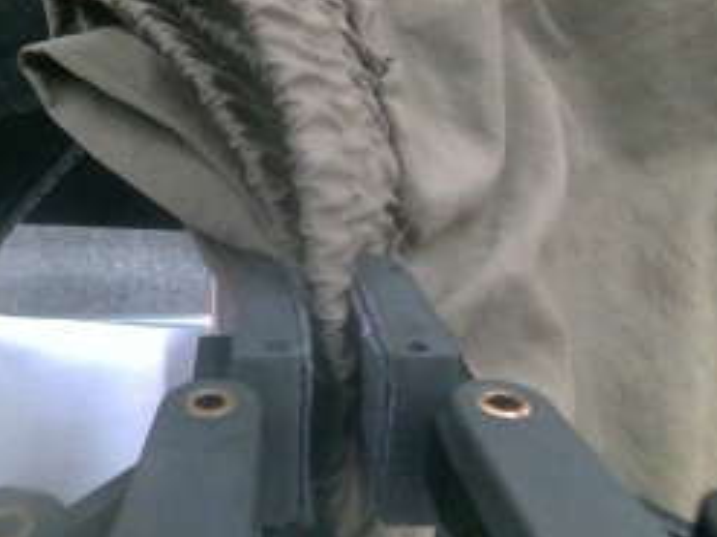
Question: If you stretched a string from the spot at (164, 271) straight to the spot at (129, 378), how long would it be (cm)? A rough figure will do. Digits only.
Answer: 112

Question: what depth is the spot at (164, 271) at
Measure in cm. A rough figure will do. Digits only.
Answer: 138

Question: Tell me if the spot at (94, 338) is nearer to the camera than 60 cm. Answer yes or no.
Answer: Yes.

Question: Which is farther from the spot the photo was taken from, the spot at (7, 303) or the spot at (68, 346)?
Answer: spot at (7, 303)

Question: How far does the spot at (161, 314) lie from the point of view of this shot (cm)? A rough figure will do. Digits only.
Answer: 127

